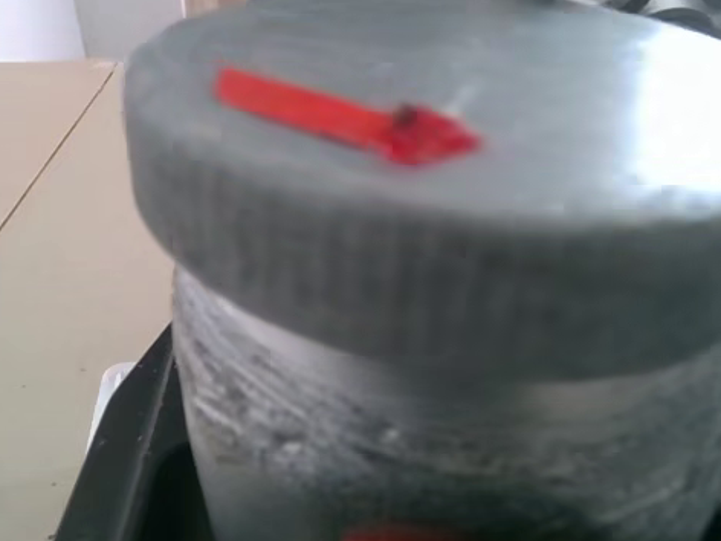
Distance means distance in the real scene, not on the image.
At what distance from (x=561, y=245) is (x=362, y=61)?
34 mm

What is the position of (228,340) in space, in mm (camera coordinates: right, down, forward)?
(-14, 7, 63)

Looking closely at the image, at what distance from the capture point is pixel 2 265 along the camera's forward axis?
0.369 metres

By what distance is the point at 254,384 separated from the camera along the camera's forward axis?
0.063 m

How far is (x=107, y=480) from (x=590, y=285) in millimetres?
52

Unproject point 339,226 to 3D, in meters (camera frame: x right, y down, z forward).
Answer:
(-0.002, -0.004, 0.051)

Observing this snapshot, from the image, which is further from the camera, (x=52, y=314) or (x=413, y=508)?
(x=52, y=314)

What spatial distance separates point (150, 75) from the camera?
6.5cm

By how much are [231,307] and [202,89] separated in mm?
24

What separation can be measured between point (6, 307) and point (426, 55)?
34.7 centimetres

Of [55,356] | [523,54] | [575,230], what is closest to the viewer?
[575,230]

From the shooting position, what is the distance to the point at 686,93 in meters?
0.068

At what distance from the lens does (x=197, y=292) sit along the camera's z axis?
0.064 metres

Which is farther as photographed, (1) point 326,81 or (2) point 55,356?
(2) point 55,356

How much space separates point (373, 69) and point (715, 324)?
43 millimetres

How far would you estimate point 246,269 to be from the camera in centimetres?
5.7

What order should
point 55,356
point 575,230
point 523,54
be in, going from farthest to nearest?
1. point 55,356
2. point 523,54
3. point 575,230

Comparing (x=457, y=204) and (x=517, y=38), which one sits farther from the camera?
(x=517, y=38)

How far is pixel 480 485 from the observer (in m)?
0.061

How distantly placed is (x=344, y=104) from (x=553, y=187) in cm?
2.2

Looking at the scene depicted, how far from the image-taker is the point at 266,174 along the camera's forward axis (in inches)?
2.05

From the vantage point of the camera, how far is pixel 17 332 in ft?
1.064

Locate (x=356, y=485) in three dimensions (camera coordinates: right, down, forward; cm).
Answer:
(0.0, 2.2, 6.2)
